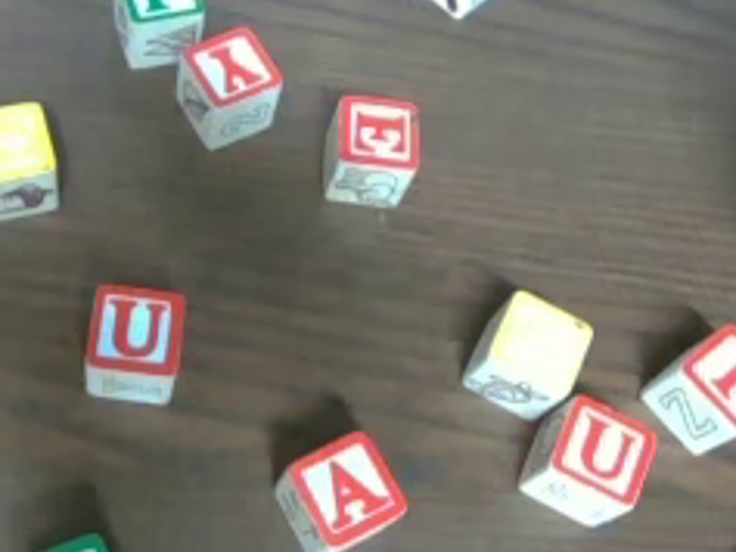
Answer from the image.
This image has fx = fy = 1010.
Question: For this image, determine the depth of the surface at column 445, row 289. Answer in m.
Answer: approximately 0.397 m

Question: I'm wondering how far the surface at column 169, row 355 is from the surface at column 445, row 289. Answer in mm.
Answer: approximately 119 mm

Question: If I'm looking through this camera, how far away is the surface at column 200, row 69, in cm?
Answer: approximately 37.5 cm

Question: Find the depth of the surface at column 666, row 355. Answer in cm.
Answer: approximately 40.8 cm

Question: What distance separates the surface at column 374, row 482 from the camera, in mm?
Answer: approximately 327 mm

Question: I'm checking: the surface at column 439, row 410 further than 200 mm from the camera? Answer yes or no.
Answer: yes

